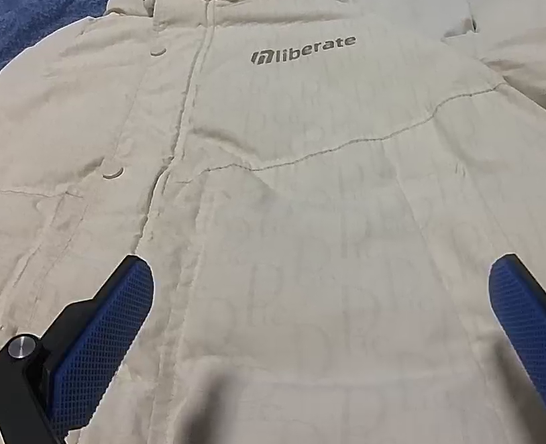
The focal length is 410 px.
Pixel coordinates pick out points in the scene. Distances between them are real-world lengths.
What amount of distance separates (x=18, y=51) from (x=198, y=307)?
1.660 ft

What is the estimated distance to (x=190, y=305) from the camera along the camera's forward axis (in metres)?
0.176

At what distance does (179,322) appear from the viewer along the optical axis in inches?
6.77

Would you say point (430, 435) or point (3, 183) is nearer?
point (430, 435)

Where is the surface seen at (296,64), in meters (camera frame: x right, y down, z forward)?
(0.016, -0.113, 0.281)

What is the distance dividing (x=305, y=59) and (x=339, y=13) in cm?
7.0

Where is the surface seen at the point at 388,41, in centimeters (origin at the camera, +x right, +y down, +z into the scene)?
(8.0, -12.6, 26.2)

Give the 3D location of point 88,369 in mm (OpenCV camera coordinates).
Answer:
(-41, 34, 82)

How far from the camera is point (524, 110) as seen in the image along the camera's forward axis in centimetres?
19.5

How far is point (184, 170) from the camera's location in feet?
0.798

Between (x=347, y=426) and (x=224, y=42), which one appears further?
(x=224, y=42)

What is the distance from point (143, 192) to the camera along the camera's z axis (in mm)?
237

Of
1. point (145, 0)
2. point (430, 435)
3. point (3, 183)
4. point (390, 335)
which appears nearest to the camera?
point (430, 435)

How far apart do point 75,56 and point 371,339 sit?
383 millimetres

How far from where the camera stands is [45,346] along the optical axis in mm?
78

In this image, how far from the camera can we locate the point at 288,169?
22.9 cm

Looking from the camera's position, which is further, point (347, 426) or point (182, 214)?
point (182, 214)

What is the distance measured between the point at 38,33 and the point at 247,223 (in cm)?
49.2

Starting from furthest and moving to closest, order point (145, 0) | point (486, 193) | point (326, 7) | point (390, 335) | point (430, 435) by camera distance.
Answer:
point (145, 0) > point (326, 7) > point (486, 193) > point (390, 335) > point (430, 435)

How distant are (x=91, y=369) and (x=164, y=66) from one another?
0.970ft

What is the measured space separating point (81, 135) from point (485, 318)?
293 mm

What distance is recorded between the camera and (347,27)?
0.292 m

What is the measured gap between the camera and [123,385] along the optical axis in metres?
0.158
